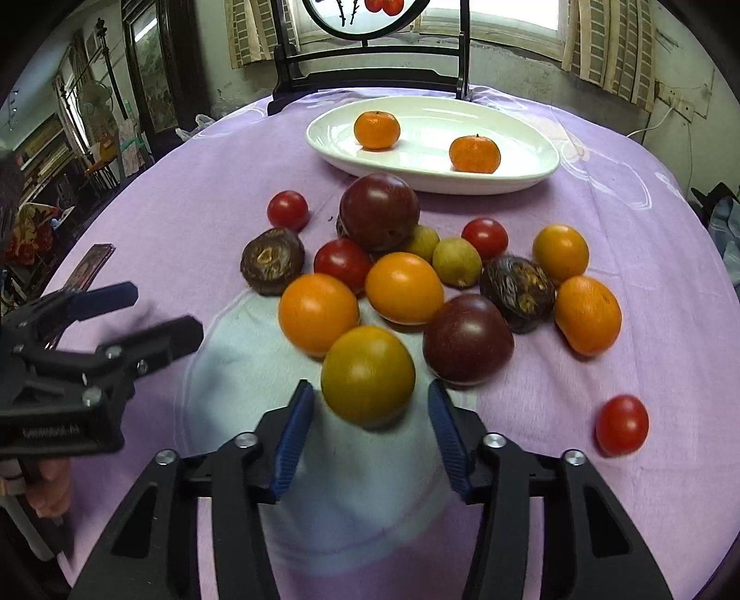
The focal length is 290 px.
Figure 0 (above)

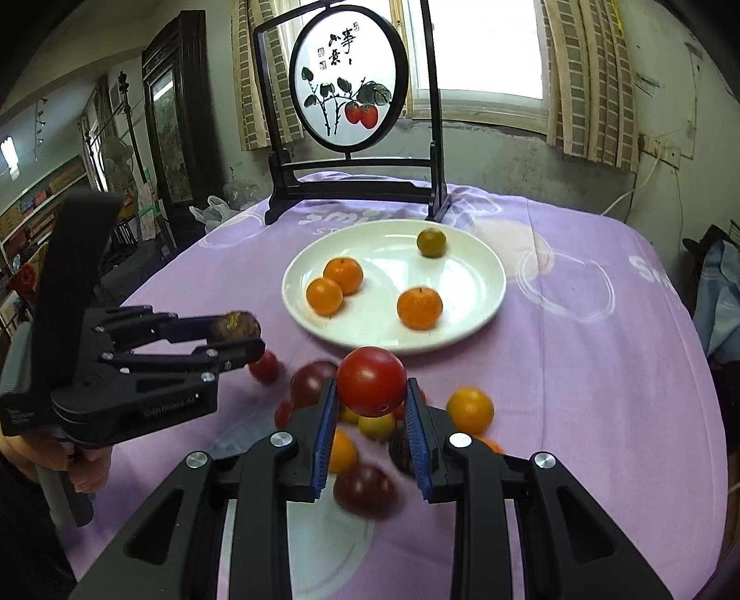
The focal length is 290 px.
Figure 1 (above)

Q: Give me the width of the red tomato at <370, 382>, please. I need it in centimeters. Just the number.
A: 2.8
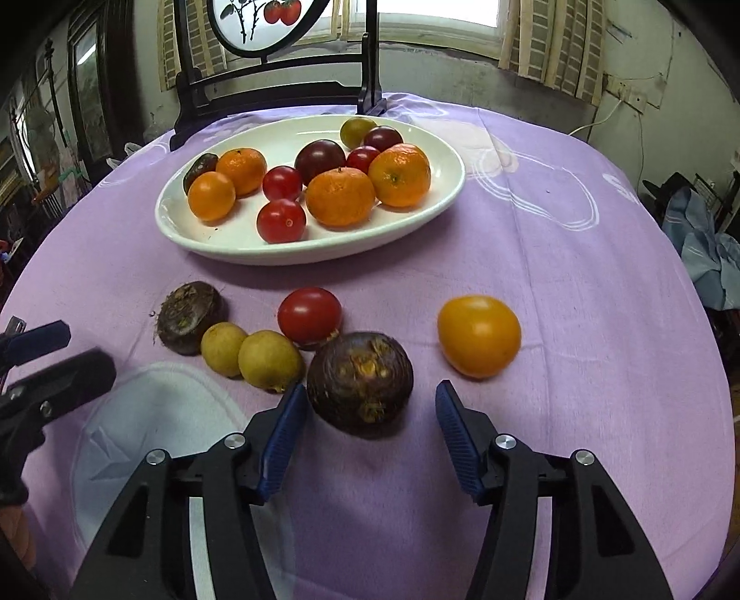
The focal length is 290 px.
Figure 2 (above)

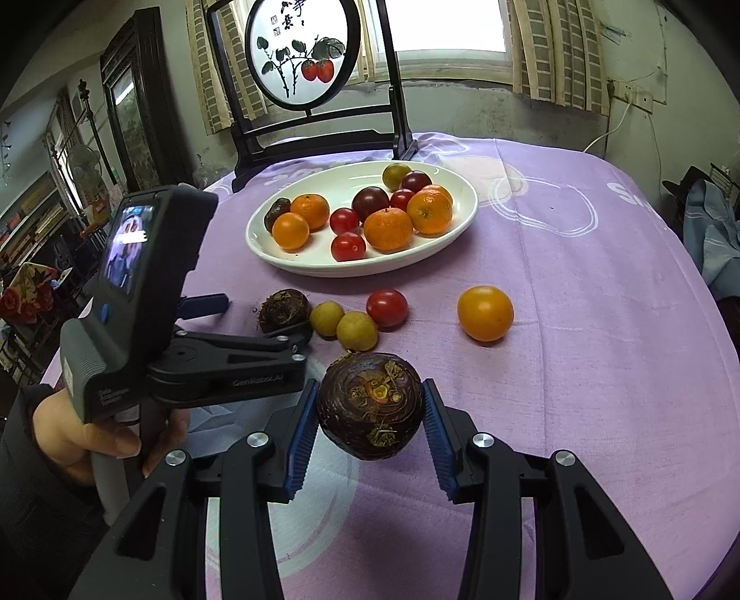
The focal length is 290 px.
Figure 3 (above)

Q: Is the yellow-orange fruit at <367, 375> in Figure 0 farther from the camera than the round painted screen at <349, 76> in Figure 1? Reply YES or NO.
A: NO
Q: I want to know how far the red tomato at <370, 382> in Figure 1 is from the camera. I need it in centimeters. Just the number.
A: 10.9
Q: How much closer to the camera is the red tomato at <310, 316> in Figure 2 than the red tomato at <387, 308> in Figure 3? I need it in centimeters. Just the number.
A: 7.3
